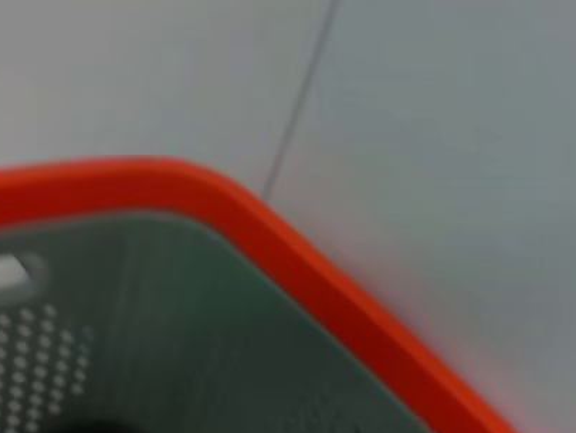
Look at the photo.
The camera is separated from the surface at (x=413, y=179) by 331 mm.
Depth comparison of the surface at (x=317, y=320) and the surface at (x=17, y=43): the farther is the surface at (x=17, y=43).
Of the surface at (x=80, y=141) and the surface at (x=266, y=296), the lower depth value goes to the surface at (x=266, y=296).
Measured from the camera, the surface at (x=172, y=267) is 400 mm away.
From the viewpoint of this photo, the surface at (x=129, y=369) is 447 mm away.
